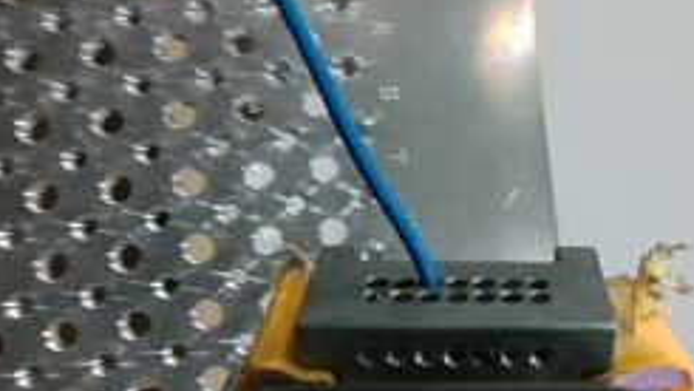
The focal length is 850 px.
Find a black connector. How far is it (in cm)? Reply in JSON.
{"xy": [451, 304], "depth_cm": 11.7}
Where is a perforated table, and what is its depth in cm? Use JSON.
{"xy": [29, 154], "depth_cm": 24.5}
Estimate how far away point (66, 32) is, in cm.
24.8
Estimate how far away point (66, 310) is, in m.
0.247
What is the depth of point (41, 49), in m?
0.246
